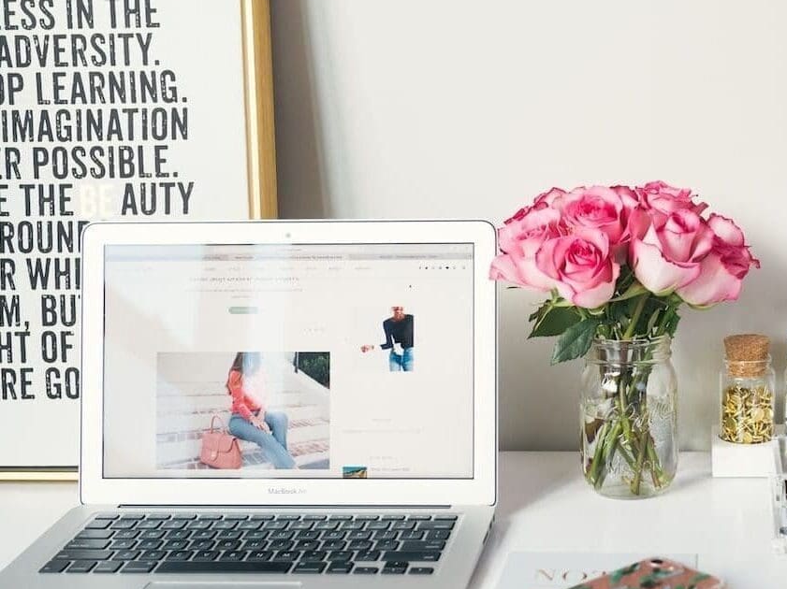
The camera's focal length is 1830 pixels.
**Question:** Looking at the picture, what's the actual width of the pink rose bouquet at <620, 307>? Report lengths in feet.
**Answer:** 0.8 ft.

**Question:** Compared to 0.1 ft, is the glass mason jar vase at <629, 418> wider? Reply YES or NO.
**Answer:** YES.

**Question:** Can you tell how far the glass mason jar vase at <629, 418> is from the camera? Report lengths in feet.
**Answer:** 4.6 ft.

**Question:** Let me know the length of the glass mason jar vase at <629, 418>. Report lengths in feet.
**Answer:** 0.4 ft.

